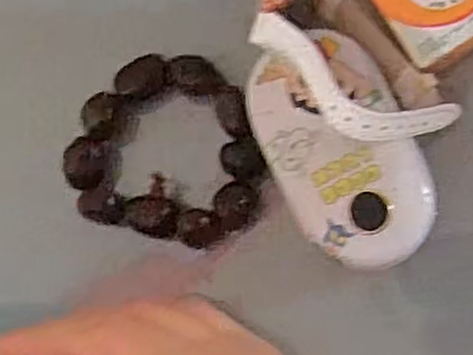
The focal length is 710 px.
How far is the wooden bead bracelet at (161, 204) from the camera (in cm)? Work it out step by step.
Endpoints: (61, 164), (266, 165)
True span ≈ 8.9 cm
Apparent span = sqrt((266 - 61)^2 + (165 - 164)^2) = 205 px
Distance = focal length * true span / apparent span = 710 * 8.9 / 205 = 30.8 cm
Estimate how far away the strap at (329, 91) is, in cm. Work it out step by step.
Endpoints: (252, 22), (451, 125)
True span ≈ 8.5 cm
Apparent span = sqrt((451 - 252)^2 + (125 - 22)^2) = 224 px
Distance = focal length * true span / apparent span = 710 * 8.5 / 224 = 26.9 cm
